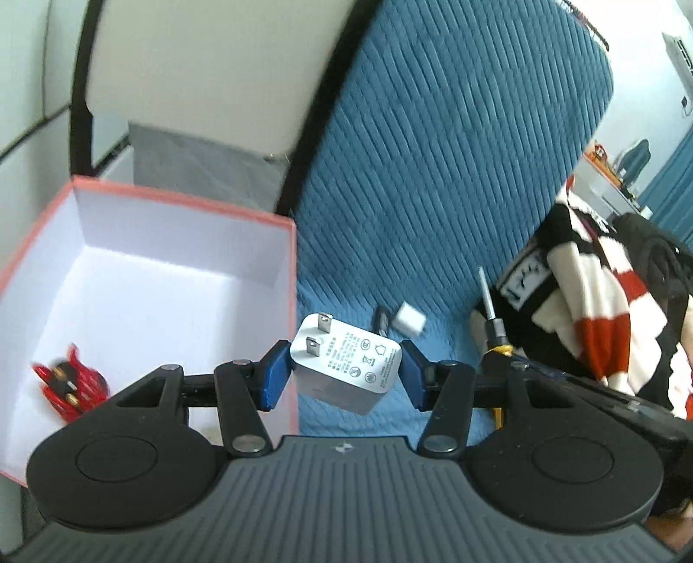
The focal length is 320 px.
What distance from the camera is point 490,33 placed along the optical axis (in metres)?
0.265

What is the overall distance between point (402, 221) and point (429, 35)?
239 mm

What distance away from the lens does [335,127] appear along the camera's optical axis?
32.7 centimetres

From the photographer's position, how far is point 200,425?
0.293 metres

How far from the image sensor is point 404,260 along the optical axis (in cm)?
46.6

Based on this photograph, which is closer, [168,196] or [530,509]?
[530,509]

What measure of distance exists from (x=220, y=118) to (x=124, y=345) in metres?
0.284

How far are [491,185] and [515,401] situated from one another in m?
0.392

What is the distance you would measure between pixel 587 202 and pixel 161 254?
2.323 metres

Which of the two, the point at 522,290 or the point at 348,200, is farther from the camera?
the point at 522,290

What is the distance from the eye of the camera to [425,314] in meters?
0.540

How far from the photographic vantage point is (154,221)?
355mm

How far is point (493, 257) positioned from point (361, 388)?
42.4 centimetres

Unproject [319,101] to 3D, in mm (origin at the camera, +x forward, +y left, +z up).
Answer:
(312, 29, 180)

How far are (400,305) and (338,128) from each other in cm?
29.7

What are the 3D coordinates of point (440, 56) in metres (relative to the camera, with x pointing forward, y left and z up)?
(0.286, -0.101, 0.233)

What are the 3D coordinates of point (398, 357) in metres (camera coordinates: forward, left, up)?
(0.139, -0.023, -0.038)

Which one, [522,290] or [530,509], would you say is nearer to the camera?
[530,509]

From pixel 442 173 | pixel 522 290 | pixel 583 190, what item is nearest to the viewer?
pixel 442 173

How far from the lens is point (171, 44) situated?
25.5 centimetres

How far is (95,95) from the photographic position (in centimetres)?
27.5

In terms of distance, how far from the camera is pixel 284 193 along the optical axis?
1.240 ft

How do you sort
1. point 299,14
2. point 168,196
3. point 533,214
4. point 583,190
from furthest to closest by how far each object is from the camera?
1. point 583,190
2. point 533,214
3. point 168,196
4. point 299,14
